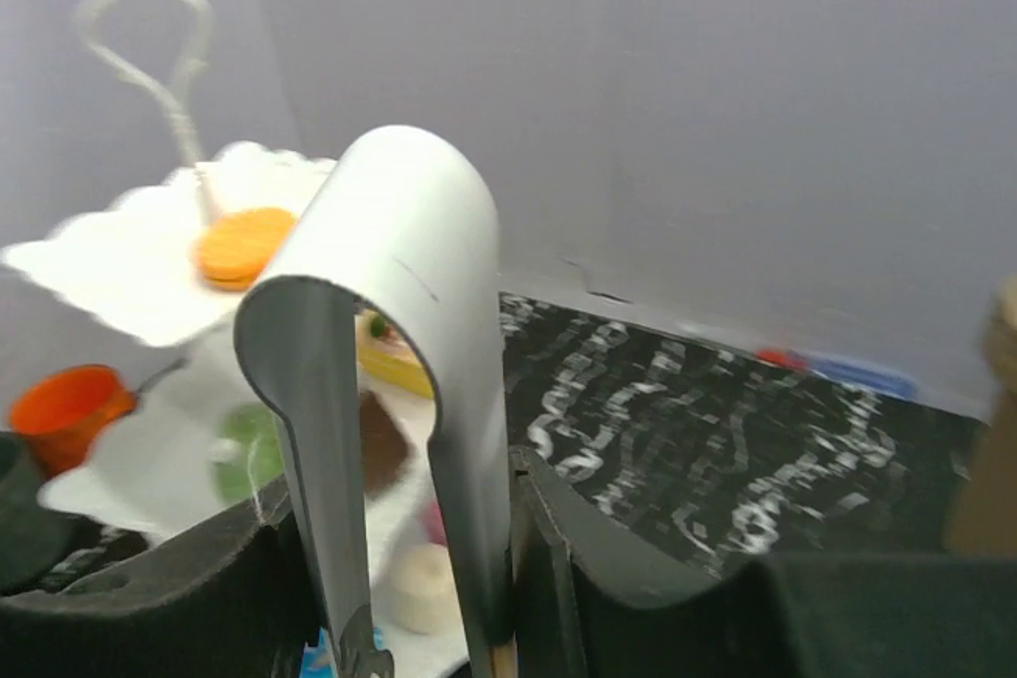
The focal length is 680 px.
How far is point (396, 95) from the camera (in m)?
0.707
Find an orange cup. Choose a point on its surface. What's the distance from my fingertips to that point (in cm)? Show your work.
Where the fingertips would meet: pixel (418, 461), depth: about 14.9 cm
Orange cup: pixel (61, 413), depth: about 54.9 cm
Forward = object depth - fingertip depth = 54.9 - 14.9 = 40.0 cm
Right of the fingertips: about -31.4 cm
Down from the fingertips: about 0.9 cm
Distance = sqrt(forward^2 + right^2 + down^2) = sqrt(40.0^2 + (-31.4)^2 + 0.9^2) = 50.9 cm
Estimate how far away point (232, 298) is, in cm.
26.6
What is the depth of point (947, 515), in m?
0.439
